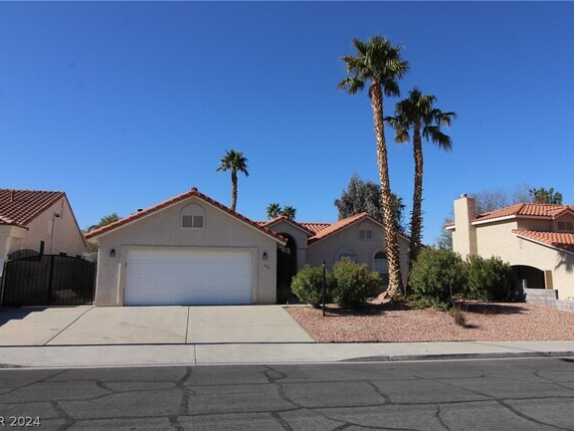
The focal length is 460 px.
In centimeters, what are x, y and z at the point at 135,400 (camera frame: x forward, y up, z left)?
(676, -271, 221)

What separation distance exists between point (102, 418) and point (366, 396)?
12.5 ft

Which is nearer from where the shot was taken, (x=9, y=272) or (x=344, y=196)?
(x=9, y=272)

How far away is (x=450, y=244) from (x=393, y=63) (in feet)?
126

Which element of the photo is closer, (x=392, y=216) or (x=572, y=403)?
(x=572, y=403)

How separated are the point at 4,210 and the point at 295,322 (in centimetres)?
1452

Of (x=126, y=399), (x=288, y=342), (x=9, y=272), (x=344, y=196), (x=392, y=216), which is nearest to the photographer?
(x=126, y=399)

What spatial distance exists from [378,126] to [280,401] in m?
15.3

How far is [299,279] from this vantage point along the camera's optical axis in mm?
17149

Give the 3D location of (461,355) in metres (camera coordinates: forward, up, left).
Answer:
(11.38, -3.54, -4.39)

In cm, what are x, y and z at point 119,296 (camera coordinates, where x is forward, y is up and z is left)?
(1773, -309, 640)

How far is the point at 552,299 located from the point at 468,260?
648 centimetres

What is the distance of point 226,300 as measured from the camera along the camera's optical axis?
737 inches

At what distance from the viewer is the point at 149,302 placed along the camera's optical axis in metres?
18.1

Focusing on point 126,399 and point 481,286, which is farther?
point 481,286

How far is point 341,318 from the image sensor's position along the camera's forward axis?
51.8ft

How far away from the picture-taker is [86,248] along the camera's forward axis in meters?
36.7

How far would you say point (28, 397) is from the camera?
685 cm

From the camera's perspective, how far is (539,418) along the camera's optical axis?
611cm

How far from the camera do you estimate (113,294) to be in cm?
1775

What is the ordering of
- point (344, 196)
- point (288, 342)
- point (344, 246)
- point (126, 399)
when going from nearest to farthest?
point (126, 399) → point (288, 342) → point (344, 246) → point (344, 196)

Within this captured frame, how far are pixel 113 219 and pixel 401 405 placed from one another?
52491 mm

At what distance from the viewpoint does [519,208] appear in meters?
26.0
